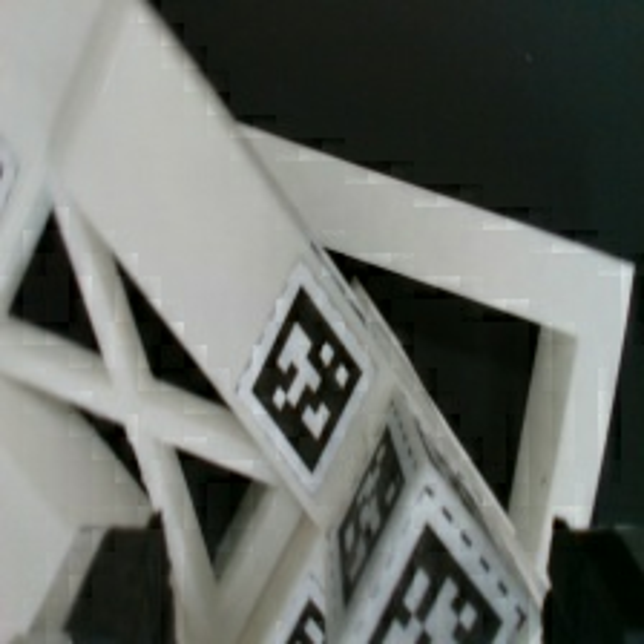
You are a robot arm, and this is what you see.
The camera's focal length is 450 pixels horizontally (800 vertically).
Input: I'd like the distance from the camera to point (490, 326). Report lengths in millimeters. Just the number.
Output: 215
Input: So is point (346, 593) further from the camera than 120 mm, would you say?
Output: No
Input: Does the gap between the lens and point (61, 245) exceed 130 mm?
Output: Yes
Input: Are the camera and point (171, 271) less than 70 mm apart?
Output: No
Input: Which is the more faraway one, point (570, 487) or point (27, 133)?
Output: point (570, 487)
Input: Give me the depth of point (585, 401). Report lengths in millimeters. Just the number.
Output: 189
